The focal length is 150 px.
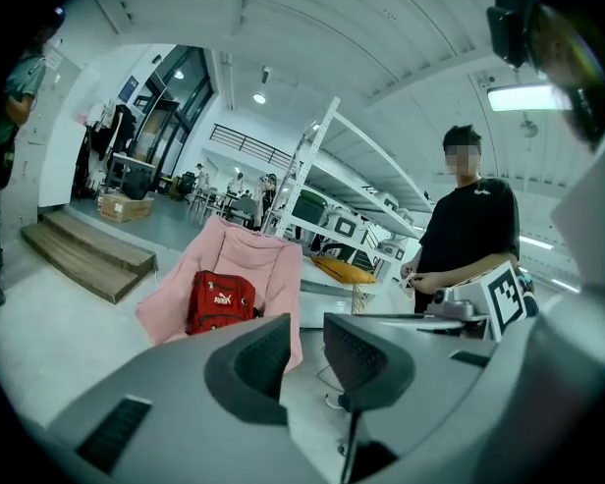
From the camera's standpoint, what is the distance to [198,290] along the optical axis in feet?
1.701

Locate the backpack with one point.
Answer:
(220, 302)

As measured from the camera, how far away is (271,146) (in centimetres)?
512.1

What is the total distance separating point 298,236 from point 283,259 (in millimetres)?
792

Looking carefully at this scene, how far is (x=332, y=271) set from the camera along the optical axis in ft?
4.094

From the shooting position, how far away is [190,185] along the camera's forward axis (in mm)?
3522

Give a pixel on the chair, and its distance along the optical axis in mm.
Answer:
(248, 257), 831 mm

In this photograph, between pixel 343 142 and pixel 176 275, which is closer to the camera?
pixel 176 275

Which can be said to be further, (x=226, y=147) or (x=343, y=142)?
(x=226, y=147)

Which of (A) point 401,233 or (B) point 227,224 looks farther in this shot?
(A) point 401,233

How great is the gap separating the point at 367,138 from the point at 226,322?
1.455 meters

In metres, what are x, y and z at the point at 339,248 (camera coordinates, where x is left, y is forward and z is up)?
(-0.513, 2.017, -0.097)

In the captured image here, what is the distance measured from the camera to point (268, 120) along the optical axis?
4.712 meters

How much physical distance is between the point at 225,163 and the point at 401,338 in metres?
6.439

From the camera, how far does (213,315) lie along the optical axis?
491 mm

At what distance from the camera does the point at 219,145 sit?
4466mm

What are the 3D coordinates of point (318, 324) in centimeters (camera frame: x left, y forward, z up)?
(-15.8, 135.3, -82.1)

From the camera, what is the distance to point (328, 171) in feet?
3.001

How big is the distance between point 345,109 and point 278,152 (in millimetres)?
4334
